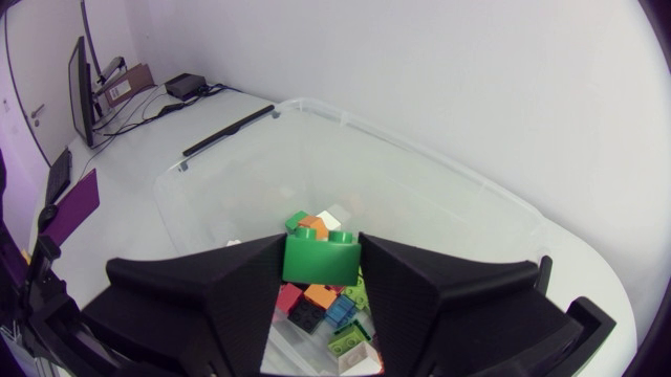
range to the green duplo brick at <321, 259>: 0.120 metres.
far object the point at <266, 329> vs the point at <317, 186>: The point at <317, 186>.
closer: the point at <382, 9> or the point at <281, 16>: The point at <382, 9>.
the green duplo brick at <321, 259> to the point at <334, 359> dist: 0.181 metres.
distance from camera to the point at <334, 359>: 0.206 metres.
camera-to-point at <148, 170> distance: 0.467 metres.
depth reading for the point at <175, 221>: 0.136 metres.
